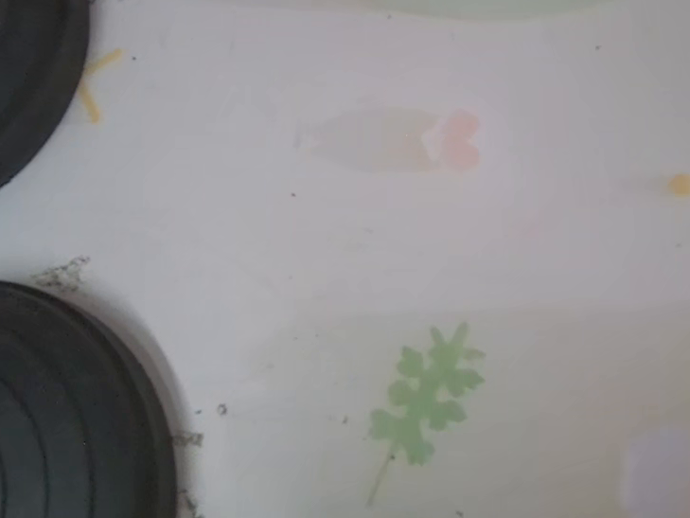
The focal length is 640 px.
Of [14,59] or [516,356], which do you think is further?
[14,59]

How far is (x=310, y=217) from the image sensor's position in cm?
17.9

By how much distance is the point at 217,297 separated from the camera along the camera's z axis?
0.574 feet

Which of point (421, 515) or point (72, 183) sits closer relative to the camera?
point (421, 515)

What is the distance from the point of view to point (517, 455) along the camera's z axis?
0.497 feet

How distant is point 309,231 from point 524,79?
0.240 ft

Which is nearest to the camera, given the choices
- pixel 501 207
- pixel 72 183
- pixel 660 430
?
pixel 660 430

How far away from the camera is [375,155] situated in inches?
7.19

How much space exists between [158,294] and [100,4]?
0.309 ft

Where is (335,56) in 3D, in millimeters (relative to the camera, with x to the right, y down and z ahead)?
(-3, -55, 194)

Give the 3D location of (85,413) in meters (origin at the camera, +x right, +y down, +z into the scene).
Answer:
(-0.061, 0.035, 0.151)

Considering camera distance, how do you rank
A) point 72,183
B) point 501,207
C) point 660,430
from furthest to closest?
point 72,183, point 501,207, point 660,430

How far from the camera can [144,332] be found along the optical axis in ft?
0.573

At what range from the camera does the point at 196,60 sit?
200 mm

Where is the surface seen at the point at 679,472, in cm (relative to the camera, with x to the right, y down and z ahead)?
(8.0, 4.8, 14.5)

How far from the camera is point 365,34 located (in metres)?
0.195

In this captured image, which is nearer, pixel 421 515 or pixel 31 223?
pixel 421 515

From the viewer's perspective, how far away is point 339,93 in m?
0.190

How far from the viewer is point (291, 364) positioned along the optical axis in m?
0.167

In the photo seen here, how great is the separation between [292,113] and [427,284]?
6.3 centimetres

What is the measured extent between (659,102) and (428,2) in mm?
72

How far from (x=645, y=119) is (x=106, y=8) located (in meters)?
0.166

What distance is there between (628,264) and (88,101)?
0.534 feet
